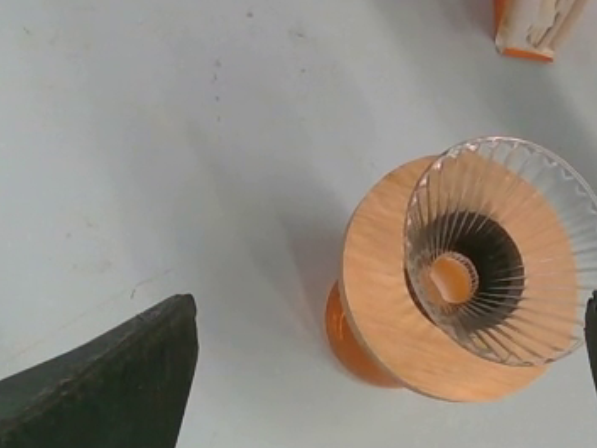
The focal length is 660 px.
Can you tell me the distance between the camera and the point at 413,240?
305 mm

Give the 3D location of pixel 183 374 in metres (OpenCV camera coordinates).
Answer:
(-0.024, 0.032, 0.144)

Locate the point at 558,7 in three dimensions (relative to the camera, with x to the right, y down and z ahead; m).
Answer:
(0.194, -0.162, 0.470)

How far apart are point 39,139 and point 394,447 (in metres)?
0.295

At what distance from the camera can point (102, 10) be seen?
0.469m

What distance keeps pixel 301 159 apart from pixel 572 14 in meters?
0.240

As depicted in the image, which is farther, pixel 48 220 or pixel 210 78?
pixel 210 78

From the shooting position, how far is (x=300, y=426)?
0.412 m

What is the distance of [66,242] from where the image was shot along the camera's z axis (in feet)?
1.389

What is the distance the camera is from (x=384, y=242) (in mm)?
304

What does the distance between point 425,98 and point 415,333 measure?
0.812 ft

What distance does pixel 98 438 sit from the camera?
106 mm

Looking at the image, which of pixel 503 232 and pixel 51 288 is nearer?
pixel 503 232

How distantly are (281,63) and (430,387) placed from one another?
10.90 inches

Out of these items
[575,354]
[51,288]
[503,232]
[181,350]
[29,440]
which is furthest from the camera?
[575,354]

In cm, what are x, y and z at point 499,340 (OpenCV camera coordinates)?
(9.4, 5.5, 29.9)

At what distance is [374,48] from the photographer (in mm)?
497

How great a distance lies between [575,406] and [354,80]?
284 mm

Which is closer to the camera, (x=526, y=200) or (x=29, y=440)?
(x=29, y=440)

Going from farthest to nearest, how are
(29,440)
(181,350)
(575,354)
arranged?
(575,354) → (181,350) → (29,440)

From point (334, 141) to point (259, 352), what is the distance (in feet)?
0.509

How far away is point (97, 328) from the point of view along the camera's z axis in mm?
412

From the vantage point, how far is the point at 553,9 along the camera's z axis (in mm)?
464
